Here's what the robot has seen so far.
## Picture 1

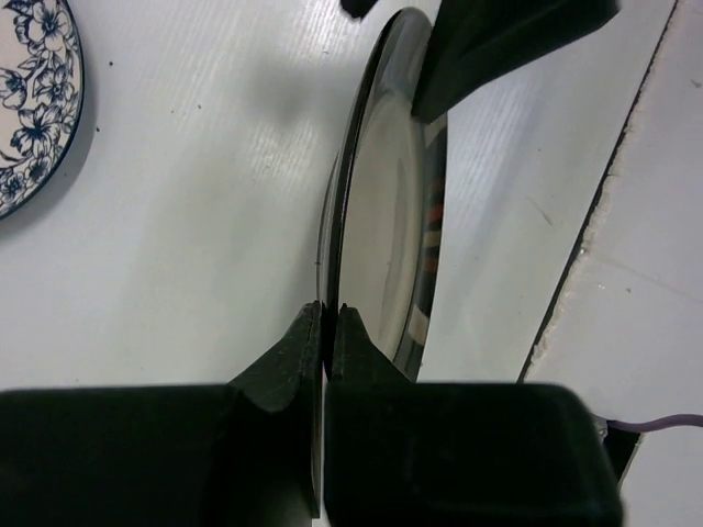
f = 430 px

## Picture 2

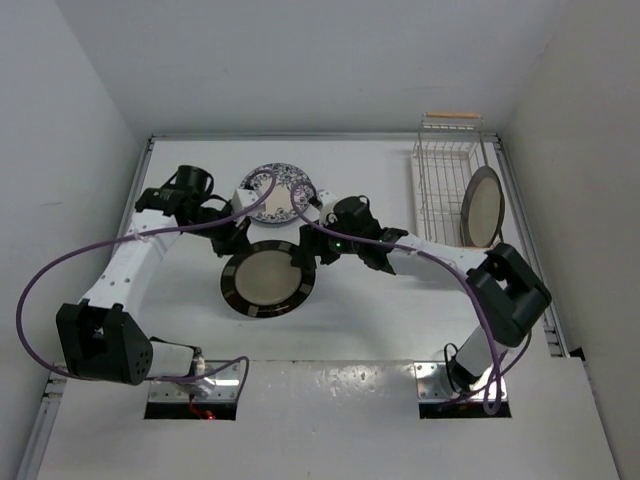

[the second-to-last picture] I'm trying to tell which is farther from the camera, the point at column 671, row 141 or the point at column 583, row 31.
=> The point at column 671, row 141.
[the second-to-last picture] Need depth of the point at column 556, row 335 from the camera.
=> 354 mm.
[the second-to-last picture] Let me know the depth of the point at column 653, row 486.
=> 382 mm.
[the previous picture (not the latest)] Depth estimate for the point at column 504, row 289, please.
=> 347 mm.
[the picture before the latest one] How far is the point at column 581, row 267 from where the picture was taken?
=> 352 mm.
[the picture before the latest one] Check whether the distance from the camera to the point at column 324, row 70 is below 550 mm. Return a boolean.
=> True
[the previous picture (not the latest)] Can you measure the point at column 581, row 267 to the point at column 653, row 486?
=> 215 mm.
